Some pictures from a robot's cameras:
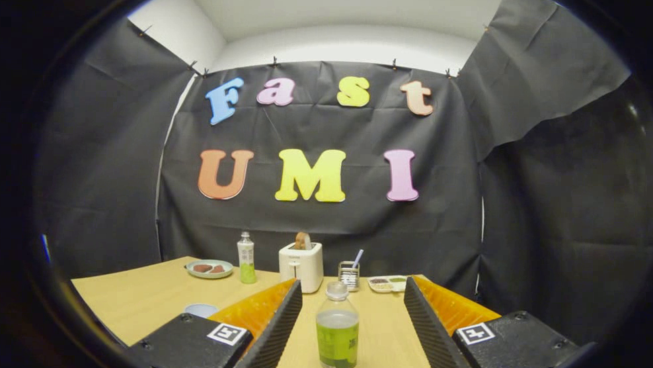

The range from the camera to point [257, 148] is 1.04 m.
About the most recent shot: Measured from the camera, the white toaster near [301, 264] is 0.65 m away.
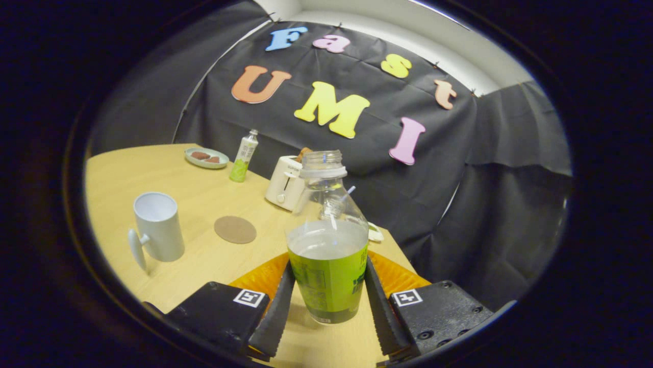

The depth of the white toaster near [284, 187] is 0.48 m.
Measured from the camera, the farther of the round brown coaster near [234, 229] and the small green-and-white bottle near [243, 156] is the small green-and-white bottle.
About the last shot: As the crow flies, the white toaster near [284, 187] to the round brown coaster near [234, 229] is 0.22 m.
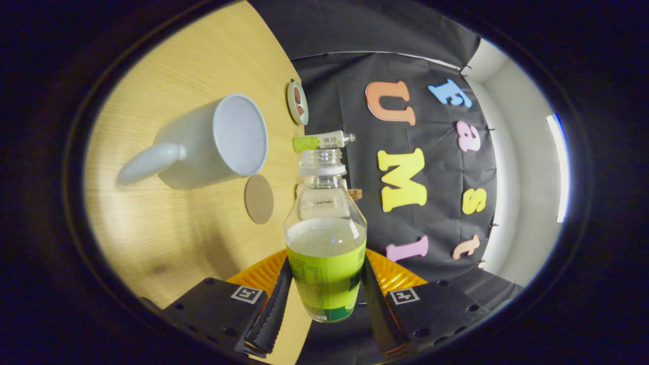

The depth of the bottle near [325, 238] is 0.10 m.
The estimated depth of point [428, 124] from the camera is 0.72 m.
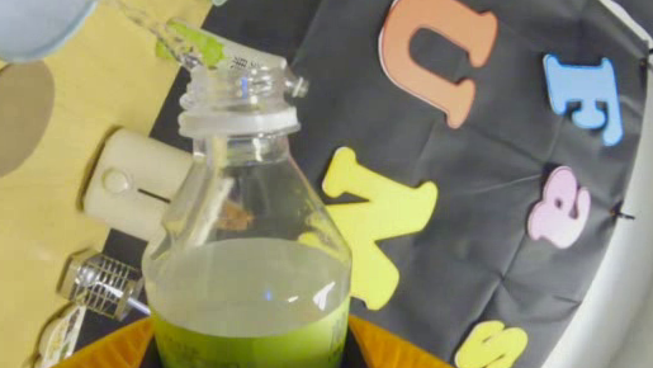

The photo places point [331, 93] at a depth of 0.78 m.
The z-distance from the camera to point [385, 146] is 0.83 m.
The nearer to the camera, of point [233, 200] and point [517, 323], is point [233, 200].
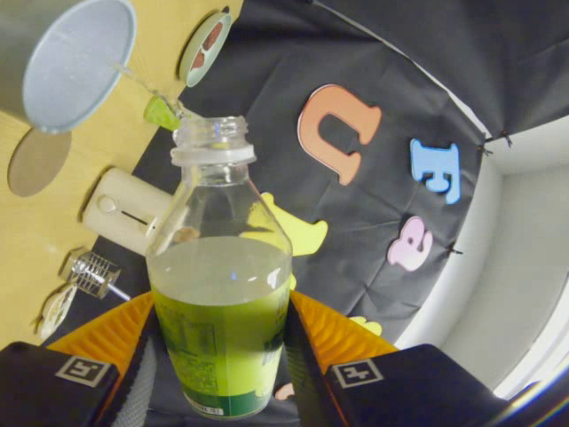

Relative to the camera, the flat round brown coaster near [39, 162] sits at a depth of 0.23 m.
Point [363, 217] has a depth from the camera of 0.96 m.
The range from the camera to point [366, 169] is 0.94 m.
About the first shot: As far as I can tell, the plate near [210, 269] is 0.70 m from the camera.
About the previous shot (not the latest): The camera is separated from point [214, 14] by 0.69 m.
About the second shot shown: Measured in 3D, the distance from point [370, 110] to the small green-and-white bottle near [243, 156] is 0.63 m.
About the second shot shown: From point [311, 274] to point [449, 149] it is 0.99 m.
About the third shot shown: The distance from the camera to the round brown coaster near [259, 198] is 0.29 m.
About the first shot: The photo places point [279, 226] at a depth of 0.93 m.
